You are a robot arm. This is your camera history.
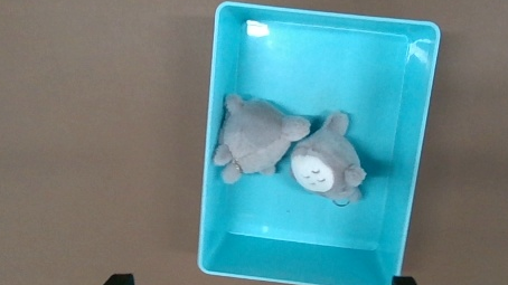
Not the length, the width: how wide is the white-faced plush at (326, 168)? around 8.4 centimeters
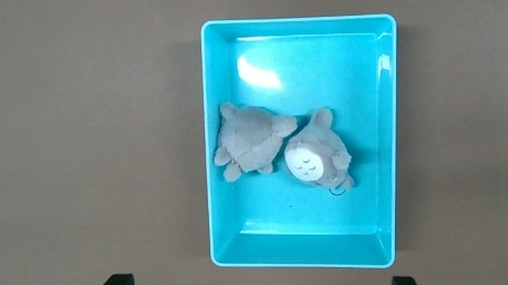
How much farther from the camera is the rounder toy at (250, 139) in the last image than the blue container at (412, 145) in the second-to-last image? 8.0 centimeters
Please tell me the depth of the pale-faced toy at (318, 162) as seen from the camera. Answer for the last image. around 57.7 centimeters
